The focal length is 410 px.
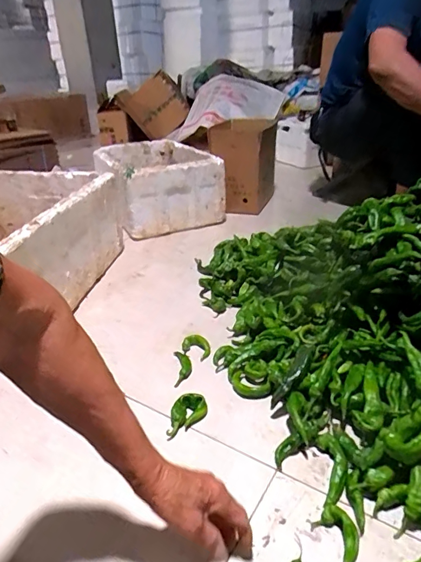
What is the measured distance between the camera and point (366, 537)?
49.8 centimetres

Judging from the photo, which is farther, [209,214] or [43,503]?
[209,214]

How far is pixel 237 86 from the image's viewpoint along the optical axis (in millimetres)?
2443

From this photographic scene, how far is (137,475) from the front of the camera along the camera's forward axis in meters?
0.410

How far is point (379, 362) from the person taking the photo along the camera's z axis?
0.668 m

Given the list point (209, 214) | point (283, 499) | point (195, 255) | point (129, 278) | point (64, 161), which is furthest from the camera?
point (64, 161)

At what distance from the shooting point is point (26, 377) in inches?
14.73

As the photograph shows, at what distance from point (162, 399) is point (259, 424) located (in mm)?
176

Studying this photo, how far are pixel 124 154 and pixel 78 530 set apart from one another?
1381 millimetres

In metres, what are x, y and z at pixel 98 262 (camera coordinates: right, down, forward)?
(-0.298, -0.050, 1.089)

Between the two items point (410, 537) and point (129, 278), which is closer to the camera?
point (410, 537)

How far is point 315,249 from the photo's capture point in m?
0.852

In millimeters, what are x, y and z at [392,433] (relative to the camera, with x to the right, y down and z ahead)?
(247, 207, 557)

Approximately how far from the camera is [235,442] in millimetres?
628

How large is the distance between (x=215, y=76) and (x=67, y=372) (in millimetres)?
2618

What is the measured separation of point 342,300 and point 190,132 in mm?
2023

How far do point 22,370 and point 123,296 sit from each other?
0.648 metres

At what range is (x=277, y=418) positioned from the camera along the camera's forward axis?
662mm

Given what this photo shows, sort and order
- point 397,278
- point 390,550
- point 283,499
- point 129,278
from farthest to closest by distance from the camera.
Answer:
point 129,278, point 397,278, point 283,499, point 390,550

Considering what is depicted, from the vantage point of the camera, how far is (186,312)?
95.3 centimetres

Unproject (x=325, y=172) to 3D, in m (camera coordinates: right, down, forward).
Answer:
(0.491, -0.461, 1.752)

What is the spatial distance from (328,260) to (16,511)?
0.665 metres

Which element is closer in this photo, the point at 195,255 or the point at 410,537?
the point at 410,537
